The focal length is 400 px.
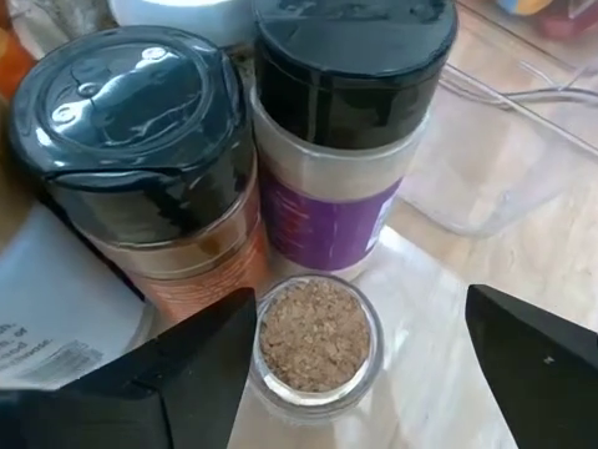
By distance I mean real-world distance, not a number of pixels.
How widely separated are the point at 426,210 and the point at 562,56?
17.1 cm

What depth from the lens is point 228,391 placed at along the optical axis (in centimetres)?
8.5

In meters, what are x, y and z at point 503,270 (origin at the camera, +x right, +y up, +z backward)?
(0.103, -0.023, -0.196)

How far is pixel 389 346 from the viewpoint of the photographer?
175 mm

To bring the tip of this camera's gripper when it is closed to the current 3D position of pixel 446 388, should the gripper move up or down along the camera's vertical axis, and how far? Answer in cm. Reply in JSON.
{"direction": "down", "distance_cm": 5.1}

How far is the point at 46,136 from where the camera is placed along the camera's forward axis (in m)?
0.078

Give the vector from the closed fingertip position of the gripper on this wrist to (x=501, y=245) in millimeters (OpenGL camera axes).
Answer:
(88, 9, -93)

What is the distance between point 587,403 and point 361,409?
0.114 m

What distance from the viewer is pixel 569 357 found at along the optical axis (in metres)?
0.064

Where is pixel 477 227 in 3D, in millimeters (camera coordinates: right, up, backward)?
(94, -2, -205)

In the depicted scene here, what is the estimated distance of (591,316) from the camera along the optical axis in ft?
0.621

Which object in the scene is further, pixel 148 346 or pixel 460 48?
pixel 460 48

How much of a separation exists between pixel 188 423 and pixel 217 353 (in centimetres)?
1.4

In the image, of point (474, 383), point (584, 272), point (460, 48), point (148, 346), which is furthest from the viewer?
point (460, 48)

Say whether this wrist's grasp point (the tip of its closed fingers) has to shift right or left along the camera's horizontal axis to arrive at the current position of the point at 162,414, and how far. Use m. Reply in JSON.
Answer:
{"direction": "left", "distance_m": 0.036}

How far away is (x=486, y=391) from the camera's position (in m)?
0.170

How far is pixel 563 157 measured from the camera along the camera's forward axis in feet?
0.758

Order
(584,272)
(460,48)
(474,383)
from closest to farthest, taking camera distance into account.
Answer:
1. (474,383)
2. (584,272)
3. (460,48)

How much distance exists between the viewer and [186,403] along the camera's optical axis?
0.218ft

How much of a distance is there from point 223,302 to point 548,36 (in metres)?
0.302

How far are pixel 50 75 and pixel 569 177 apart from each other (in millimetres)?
251

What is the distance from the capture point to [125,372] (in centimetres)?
6.4

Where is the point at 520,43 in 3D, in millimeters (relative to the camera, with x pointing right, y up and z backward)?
(154, 126, -271)

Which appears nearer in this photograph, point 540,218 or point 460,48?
point 540,218

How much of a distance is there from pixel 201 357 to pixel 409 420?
0.125m

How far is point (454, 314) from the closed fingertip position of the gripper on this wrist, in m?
0.097

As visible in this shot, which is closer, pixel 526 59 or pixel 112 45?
pixel 112 45
